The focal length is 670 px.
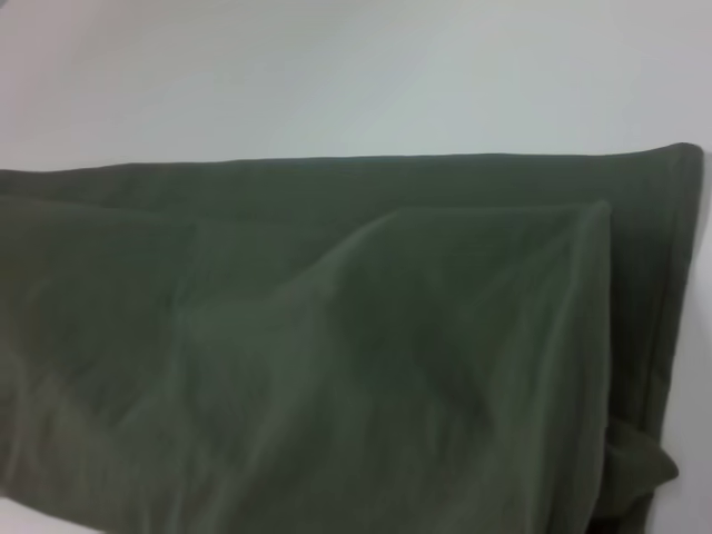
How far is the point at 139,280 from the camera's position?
1.402 feet

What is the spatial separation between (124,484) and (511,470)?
183 millimetres

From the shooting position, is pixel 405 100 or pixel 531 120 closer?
pixel 531 120

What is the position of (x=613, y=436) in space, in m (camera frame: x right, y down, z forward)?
(0.099, 0.067, 0.269)

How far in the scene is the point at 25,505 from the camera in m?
0.34

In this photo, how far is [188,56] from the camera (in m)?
0.62

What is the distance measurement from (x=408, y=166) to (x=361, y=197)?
35 millimetres

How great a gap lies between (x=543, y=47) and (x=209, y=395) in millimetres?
303

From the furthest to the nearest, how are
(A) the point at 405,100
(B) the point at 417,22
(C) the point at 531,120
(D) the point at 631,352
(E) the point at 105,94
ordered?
(E) the point at 105,94
(B) the point at 417,22
(A) the point at 405,100
(C) the point at 531,120
(D) the point at 631,352

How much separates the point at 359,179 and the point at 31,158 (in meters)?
0.34

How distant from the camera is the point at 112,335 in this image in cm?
40.1

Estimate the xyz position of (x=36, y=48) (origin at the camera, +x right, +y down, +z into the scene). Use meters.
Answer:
(-0.371, -0.251, 0.774)

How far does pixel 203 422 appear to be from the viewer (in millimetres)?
330

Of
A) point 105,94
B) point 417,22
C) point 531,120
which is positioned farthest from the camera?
point 105,94

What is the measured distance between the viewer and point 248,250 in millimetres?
408

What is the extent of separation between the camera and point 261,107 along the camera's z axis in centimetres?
51.6

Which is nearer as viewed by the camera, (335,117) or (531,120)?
(531,120)

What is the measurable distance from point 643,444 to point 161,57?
21.56 inches

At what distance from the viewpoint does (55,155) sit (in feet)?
1.91

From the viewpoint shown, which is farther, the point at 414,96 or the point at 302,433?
the point at 414,96

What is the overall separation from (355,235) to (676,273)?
0.16 m

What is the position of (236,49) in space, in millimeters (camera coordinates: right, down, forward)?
(-110, -193, 595)

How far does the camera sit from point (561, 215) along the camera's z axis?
0.34 meters
